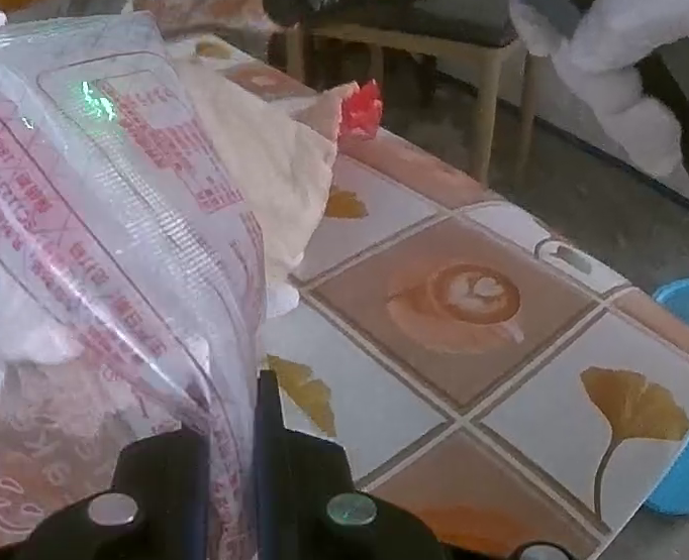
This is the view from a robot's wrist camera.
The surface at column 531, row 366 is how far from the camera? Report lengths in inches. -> ~9.5 inches
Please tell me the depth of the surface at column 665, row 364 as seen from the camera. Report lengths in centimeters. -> ~23.9 centimeters
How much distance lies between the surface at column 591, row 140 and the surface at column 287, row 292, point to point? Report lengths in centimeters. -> ~138.4 centimeters
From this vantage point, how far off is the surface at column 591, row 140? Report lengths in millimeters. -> ~1442 millimeters
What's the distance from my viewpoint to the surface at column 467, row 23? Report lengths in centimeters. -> ~89.8 centimeters
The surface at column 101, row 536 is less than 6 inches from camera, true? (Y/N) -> Y
